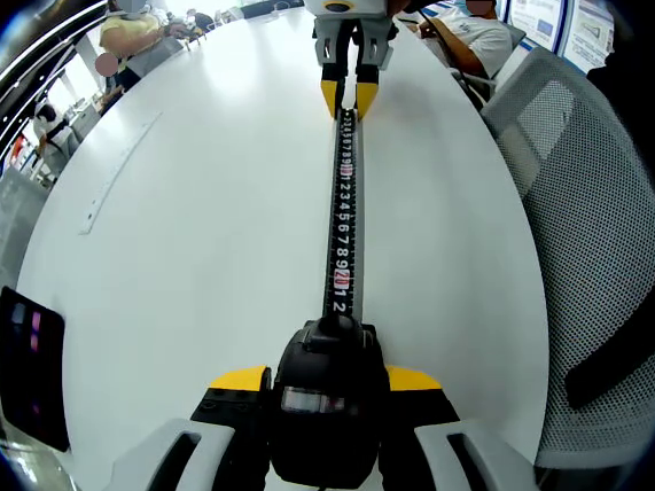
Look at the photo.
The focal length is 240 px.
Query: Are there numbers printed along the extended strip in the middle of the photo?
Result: Yes, numbers are printed along the strip.
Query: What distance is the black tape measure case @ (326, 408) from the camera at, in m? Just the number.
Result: 0.065
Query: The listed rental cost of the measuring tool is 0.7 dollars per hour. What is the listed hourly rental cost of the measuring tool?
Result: The listed rental cost is 0.7 dollars per hour.
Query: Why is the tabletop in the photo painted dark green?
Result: The tabletop is not dark green; it is white.
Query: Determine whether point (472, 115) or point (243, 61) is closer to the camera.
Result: point (472, 115)
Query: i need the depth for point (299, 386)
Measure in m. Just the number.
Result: 0.069
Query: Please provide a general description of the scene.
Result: A black tape measure is extended across a pale table, with its case near the camera and the far end of its blade at a second gripper with yellow tips. A mesh chair stands to the right, and a dark, flat device lies at the left edge. Several people are visible in the background of the indoor space.
